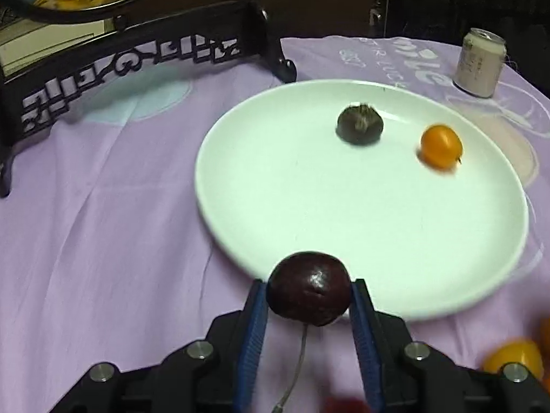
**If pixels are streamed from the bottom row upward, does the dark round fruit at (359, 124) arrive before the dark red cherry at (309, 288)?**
No.

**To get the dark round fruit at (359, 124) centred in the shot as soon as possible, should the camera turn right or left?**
Right.

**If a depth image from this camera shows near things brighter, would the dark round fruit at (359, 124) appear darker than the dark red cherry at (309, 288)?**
Yes.

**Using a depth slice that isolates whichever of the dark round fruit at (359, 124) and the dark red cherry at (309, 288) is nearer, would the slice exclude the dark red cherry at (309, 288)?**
No.

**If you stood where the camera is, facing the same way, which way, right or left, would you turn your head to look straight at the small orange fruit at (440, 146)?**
Right.

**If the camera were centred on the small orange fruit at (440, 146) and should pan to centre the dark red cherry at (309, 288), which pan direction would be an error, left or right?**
Right.

